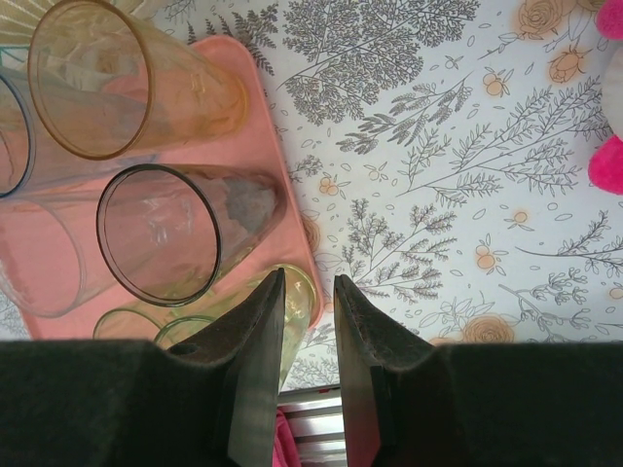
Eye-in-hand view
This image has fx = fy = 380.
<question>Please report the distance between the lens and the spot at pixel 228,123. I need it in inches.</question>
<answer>about 11.8 in</answer>
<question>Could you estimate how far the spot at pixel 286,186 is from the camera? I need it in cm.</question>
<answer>about 32.6 cm</answer>
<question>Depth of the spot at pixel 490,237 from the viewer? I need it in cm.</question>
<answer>about 29.9 cm</answer>
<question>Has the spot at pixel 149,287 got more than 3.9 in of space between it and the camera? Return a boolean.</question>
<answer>true</answer>
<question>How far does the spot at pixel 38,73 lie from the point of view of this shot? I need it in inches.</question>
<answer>about 8.4 in</answer>
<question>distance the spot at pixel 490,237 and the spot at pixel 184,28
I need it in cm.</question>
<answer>about 31.1 cm</answer>
